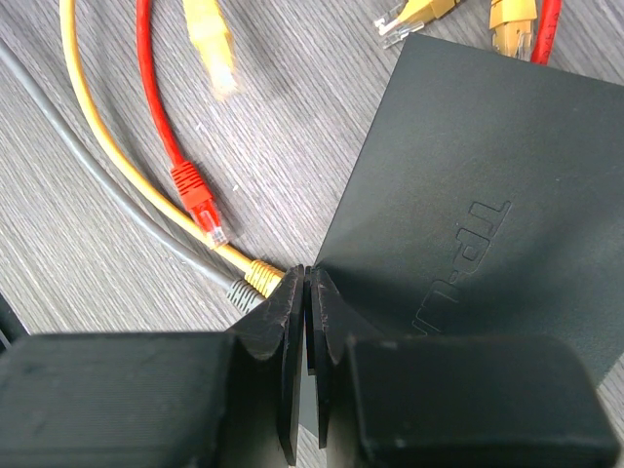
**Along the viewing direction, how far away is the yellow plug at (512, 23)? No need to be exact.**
0.14 m or so.

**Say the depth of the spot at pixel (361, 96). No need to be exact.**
Roughly 0.16 m from the viewpoint.

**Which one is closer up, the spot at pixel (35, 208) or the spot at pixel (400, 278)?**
the spot at pixel (400, 278)

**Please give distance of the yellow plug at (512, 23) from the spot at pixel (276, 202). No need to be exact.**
Roughly 0.12 m.

